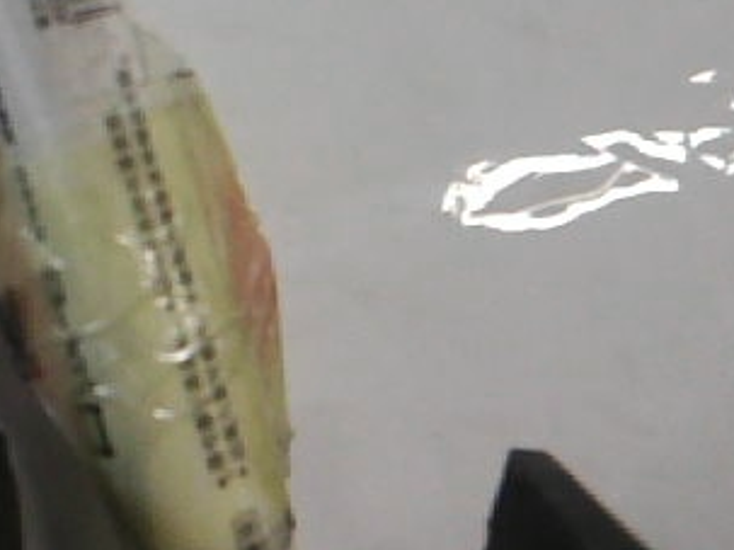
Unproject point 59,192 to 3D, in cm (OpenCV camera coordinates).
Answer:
(-2.7, -0.7, 10.1)

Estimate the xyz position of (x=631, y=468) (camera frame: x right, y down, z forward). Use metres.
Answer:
(0.034, 0.025, 0.164)

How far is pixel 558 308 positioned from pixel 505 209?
0.050ft

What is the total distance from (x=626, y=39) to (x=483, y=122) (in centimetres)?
2.5

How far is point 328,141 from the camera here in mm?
139

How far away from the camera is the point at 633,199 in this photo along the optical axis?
162mm

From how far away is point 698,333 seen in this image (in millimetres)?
168

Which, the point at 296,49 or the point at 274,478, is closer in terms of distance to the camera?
the point at 274,478

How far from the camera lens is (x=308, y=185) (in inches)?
5.45

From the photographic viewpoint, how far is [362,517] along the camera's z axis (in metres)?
0.14

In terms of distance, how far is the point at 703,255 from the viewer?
0.17 m

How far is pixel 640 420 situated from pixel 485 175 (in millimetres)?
40

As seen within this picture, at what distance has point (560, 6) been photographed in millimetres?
154

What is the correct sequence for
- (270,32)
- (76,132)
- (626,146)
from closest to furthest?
(76,132) → (270,32) → (626,146)

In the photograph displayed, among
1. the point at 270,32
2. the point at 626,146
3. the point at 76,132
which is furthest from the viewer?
the point at 626,146

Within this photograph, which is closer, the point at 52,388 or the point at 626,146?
the point at 52,388

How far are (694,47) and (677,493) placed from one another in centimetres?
6.0

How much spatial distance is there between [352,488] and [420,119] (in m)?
0.04

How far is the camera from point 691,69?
165 mm

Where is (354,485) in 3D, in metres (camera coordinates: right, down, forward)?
(-0.002, 0.025, 0.144)

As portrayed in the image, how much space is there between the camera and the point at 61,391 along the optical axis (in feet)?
0.35

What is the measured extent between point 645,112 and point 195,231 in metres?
0.08

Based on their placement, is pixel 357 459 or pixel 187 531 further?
pixel 357 459
